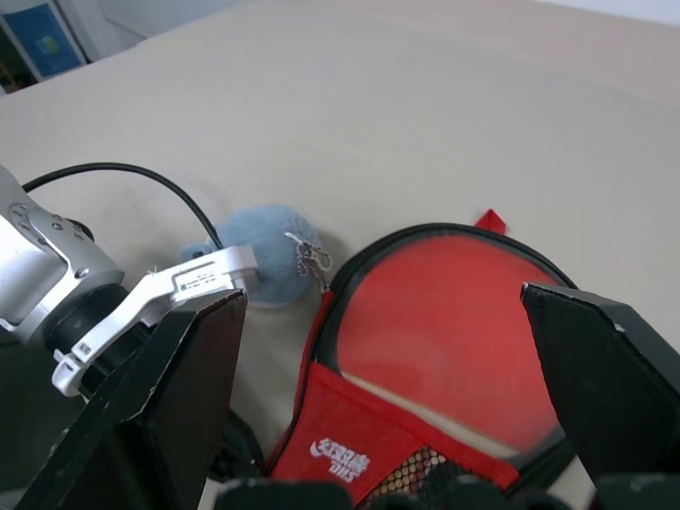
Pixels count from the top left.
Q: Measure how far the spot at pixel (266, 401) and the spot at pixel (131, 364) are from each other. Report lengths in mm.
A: Estimated: 206 millimetres.
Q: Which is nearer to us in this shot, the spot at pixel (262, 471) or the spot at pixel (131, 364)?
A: It looks like the spot at pixel (131, 364) is nearer.
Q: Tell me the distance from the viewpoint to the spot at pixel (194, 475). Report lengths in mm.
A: About 70 millimetres from the camera.
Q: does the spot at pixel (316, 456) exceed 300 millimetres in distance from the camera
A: no
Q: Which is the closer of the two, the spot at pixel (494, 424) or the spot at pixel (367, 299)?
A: The spot at pixel (494, 424) is closer.
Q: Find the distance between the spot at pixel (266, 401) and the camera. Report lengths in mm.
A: The camera is 261 millimetres from the spot at pixel (266, 401).
